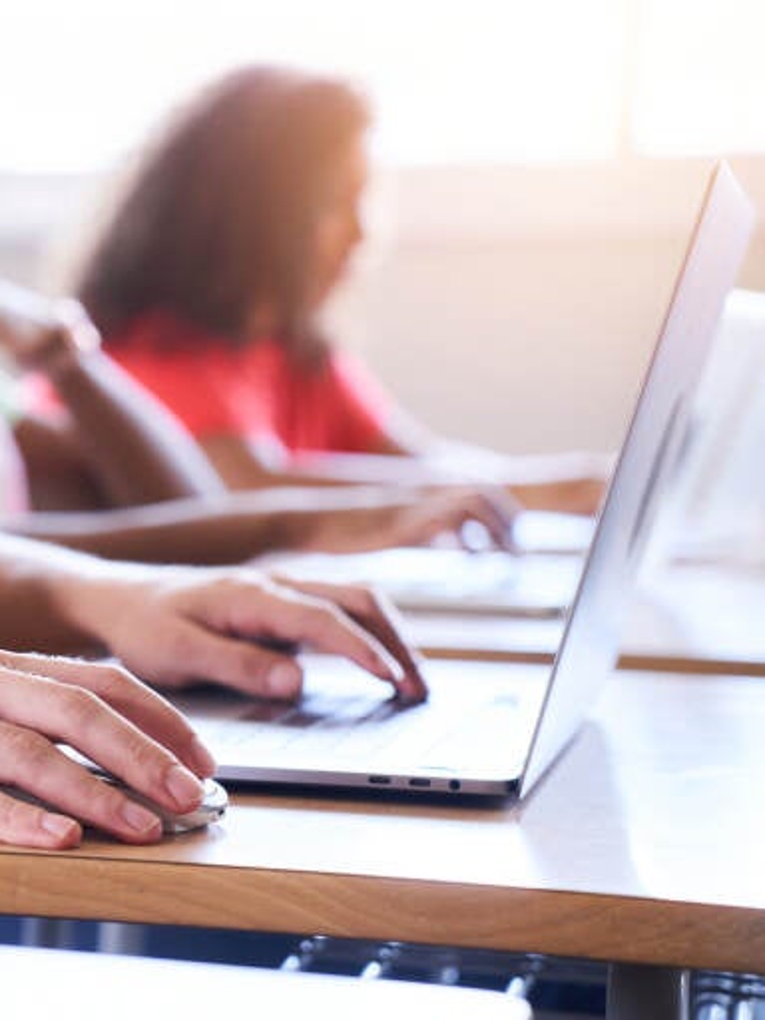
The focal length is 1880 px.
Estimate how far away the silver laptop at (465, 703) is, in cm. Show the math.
Edges: (206, 748), (756, 210)
Physical size ≈ 33.6 cm
Size in the image = √((756 - 206)² + (748 - 210)²) = 769 px
Distance from the camera = focal length · physical size / size in the image = 1880 · 33.6 / 769 = 82.1 cm
